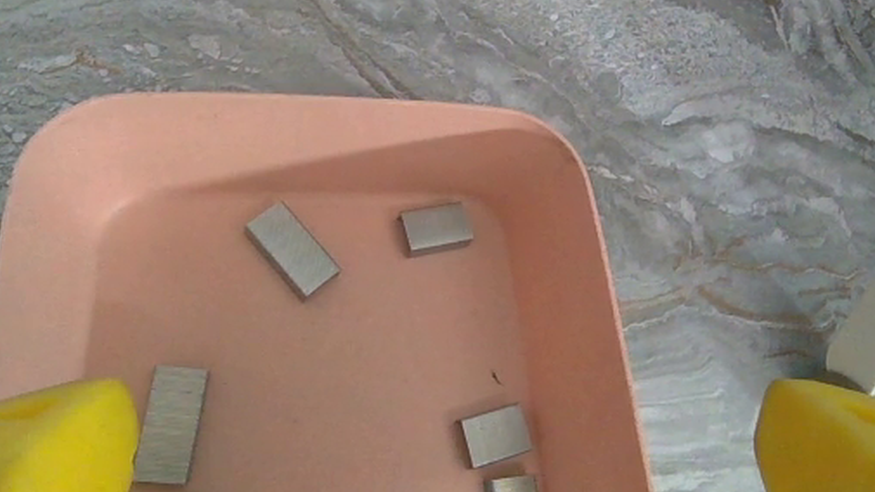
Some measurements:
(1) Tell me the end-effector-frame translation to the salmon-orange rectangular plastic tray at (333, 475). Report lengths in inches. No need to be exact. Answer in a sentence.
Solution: Move 1 inch left, 3 inches down and 2 inches forward.
